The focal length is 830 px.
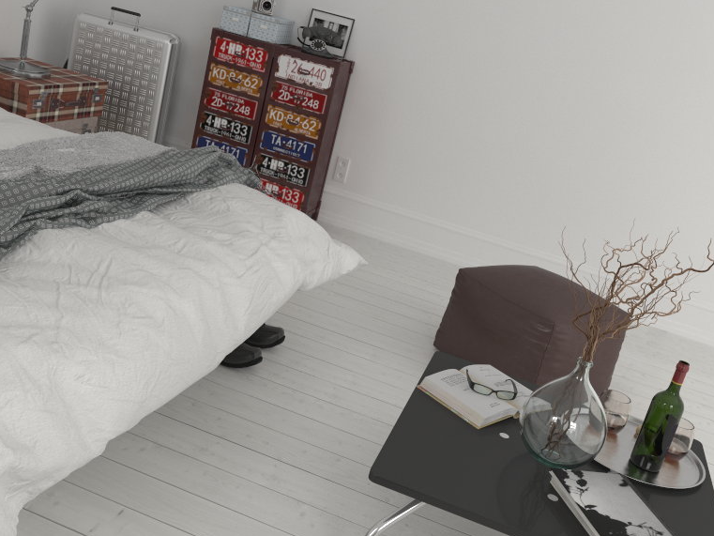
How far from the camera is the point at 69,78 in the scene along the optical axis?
4.15 meters

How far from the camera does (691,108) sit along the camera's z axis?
4.19m

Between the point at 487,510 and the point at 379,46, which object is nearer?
the point at 487,510

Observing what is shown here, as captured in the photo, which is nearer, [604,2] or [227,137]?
[604,2]

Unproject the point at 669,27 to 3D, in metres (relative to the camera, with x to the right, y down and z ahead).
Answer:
(1.55, -1.19, 4.12)

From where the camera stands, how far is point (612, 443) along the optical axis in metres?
2.31

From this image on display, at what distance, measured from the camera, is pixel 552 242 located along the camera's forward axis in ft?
14.9

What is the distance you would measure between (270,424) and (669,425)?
1147 millimetres

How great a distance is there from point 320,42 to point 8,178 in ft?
7.95

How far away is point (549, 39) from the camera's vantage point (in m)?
4.29

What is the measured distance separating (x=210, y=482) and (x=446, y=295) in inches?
84.2

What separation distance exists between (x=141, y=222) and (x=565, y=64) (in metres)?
2.70

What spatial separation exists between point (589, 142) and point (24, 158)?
2.91 meters

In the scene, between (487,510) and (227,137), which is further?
(227,137)

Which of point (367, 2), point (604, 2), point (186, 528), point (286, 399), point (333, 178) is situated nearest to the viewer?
point (186, 528)

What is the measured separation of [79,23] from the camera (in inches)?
182

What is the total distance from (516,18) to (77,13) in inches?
104

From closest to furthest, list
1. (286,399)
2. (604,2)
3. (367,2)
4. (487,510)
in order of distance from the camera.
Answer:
1. (487,510)
2. (286,399)
3. (604,2)
4. (367,2)

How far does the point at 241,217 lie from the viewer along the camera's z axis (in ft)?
8.94

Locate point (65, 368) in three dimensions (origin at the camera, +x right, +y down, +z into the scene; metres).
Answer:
(-0.58, 0.20, 1.65)

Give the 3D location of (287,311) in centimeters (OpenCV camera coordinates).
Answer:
(-29, 18, 346)

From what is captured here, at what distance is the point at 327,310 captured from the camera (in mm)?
3575

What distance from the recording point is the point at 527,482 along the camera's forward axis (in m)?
2.00
